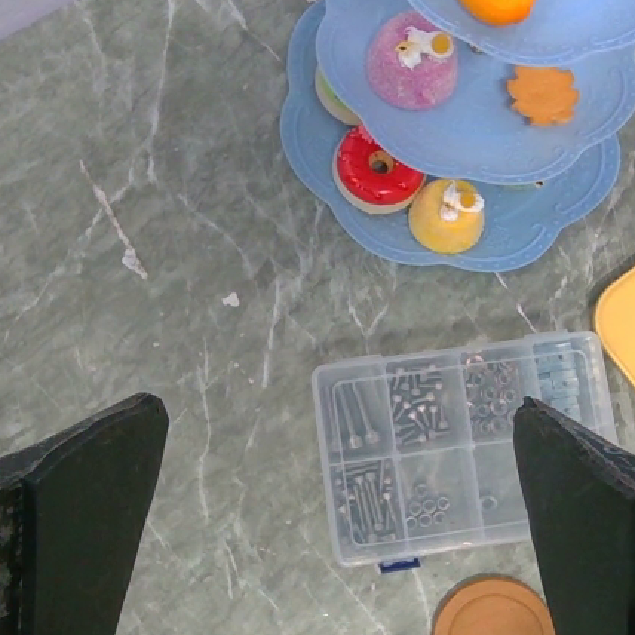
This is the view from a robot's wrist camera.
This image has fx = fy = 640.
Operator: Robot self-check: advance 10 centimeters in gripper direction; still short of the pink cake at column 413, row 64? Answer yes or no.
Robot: yes
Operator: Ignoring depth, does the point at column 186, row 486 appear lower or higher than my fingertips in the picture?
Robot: lower
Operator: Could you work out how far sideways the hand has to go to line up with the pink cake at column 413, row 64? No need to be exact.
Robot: right 3 centimeters
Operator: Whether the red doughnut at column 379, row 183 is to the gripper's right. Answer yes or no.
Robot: yes
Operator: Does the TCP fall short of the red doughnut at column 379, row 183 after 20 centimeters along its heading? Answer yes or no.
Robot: yes
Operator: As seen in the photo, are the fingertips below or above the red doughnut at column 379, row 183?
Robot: below
